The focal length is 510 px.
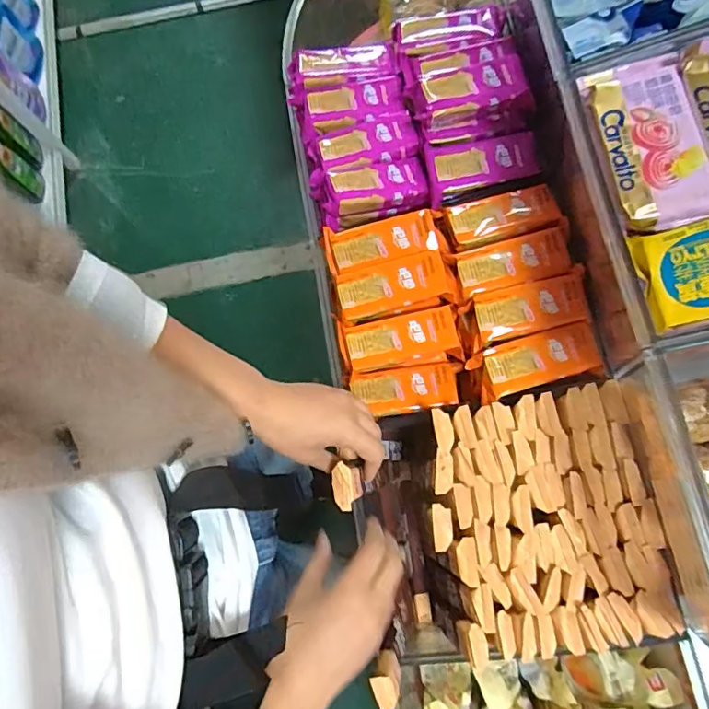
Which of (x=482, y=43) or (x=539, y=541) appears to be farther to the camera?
(x=482, y=43)

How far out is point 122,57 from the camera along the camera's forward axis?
1.551m

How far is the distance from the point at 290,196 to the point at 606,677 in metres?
1.259

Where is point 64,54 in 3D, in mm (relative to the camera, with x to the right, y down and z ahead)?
(-841, -870, 1494)

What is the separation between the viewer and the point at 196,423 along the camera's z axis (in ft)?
1.122

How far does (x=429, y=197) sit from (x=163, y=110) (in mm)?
1302

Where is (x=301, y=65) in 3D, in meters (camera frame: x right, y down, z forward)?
(-0.064, -0.351, 0.626)

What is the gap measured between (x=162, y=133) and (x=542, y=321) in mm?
1414

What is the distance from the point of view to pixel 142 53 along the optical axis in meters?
1.562

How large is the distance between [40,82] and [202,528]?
1509mm

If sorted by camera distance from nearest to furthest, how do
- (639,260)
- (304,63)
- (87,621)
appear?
(87,621) < (639,260) < (304,63)

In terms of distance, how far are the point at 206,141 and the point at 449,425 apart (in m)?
1.385

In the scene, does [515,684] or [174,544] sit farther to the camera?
[515,684]

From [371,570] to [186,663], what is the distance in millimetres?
157

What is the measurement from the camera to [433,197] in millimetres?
574

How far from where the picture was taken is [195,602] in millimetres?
322

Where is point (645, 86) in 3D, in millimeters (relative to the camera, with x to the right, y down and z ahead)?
(228, -211, 404)

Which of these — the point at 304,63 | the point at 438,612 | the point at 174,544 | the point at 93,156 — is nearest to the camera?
the point at 174,544

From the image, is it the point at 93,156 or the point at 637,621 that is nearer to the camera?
the point at 637,621

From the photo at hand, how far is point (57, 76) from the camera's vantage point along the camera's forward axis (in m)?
1.486

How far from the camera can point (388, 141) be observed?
1.949 ft

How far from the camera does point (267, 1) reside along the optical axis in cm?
161.3

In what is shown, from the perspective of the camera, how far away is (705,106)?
1.291ft
